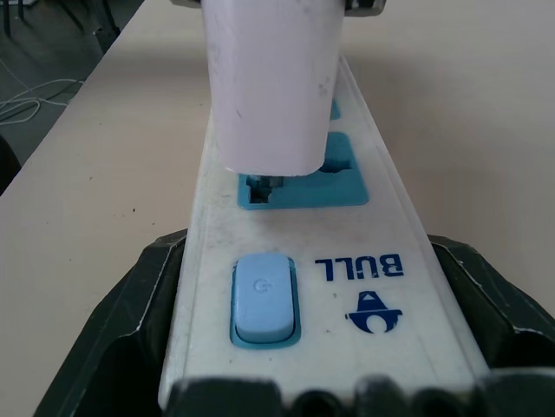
<question>If the robot exchanged the positions of the power strip and the light blue switch, would the power strip appear on the left or right of the light blue switch?</question>
<answer>left</answer>
<question>If a wiper moved rightward across the whole photo, which would it pass later, the power strip or the light blue switch?</question>
<answer>the power strip</answer>
